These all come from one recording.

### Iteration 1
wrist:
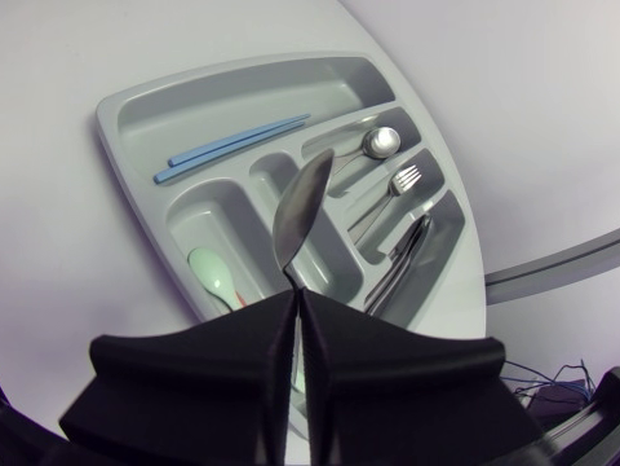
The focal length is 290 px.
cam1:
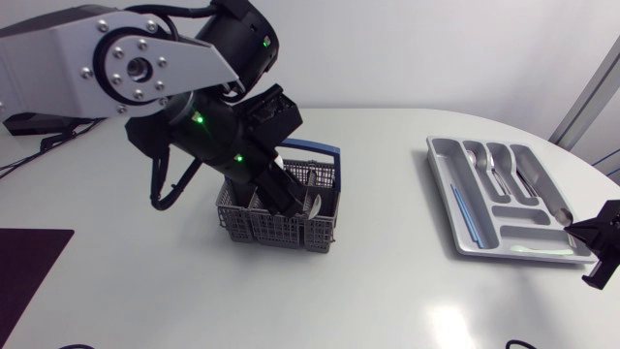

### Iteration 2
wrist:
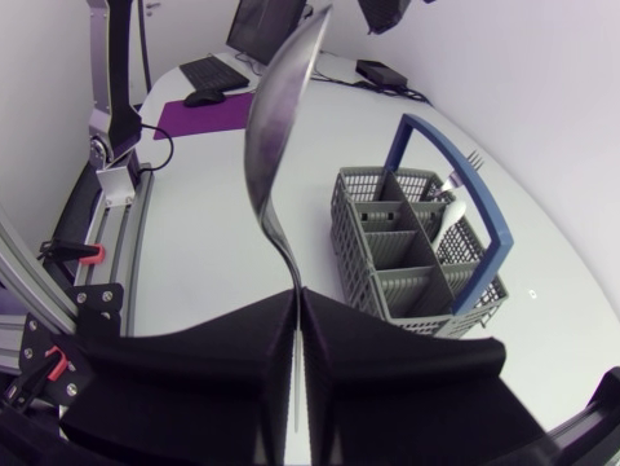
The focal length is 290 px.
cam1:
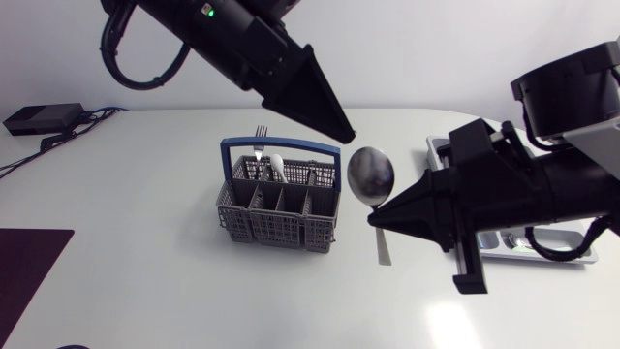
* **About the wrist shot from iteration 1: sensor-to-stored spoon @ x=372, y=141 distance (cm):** 36

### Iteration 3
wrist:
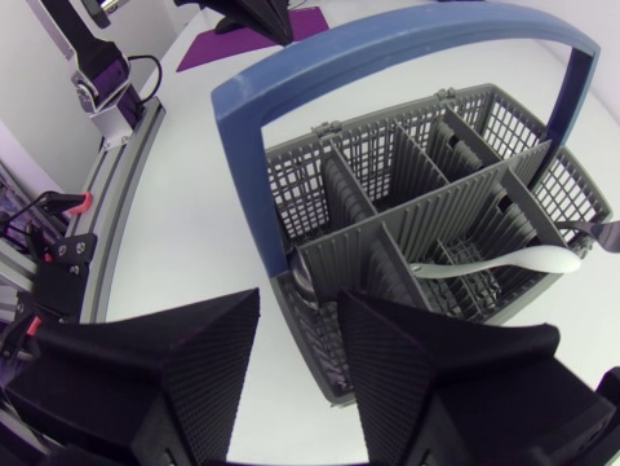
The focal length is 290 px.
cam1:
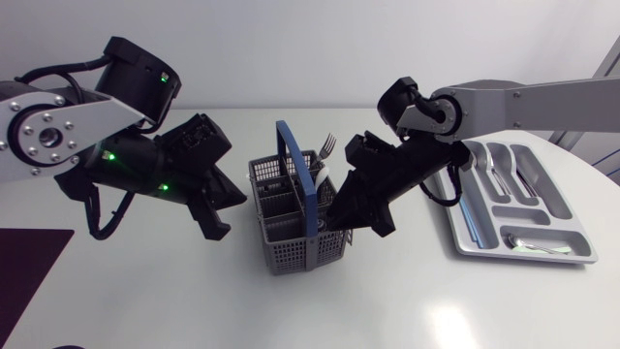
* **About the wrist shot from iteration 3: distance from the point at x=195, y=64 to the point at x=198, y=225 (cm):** 44
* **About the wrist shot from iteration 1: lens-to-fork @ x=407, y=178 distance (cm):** 38
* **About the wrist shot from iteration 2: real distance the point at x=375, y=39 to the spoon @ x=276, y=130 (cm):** 148
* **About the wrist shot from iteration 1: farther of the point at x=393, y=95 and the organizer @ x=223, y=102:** point at x=393, y=95
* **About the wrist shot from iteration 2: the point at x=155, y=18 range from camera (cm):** 178
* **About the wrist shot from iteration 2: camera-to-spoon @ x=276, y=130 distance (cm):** 7
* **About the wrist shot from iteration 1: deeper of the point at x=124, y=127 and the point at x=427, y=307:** point at x=427, y=307
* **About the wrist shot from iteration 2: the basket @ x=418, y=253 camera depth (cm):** 31
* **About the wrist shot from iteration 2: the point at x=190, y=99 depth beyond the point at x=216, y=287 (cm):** 36
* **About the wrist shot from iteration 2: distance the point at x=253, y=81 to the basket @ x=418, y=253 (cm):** 89
